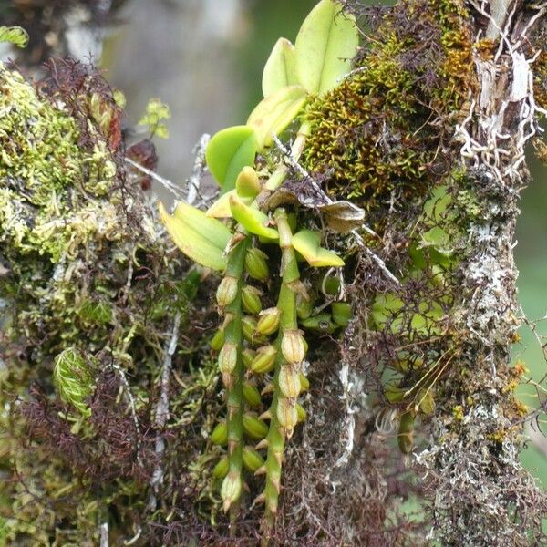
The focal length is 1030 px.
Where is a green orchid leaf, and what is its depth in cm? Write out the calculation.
Position in the image: (196, 239)
Opposite edges: (159, 208), (225, 263)
Size in pixels = sqrt((225 - 159)^2 + (263 - 208)^2) = 86 px
Physical size: about 2.0 cm
Distance from the camera = focal length * physical size / size in pixels = 1030 * 2.0 / 86 = 24.0 cm
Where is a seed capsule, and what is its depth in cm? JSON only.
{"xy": [231, 490], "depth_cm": 23.6}
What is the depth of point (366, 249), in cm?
23.6
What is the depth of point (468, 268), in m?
0.230
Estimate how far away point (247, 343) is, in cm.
23.9
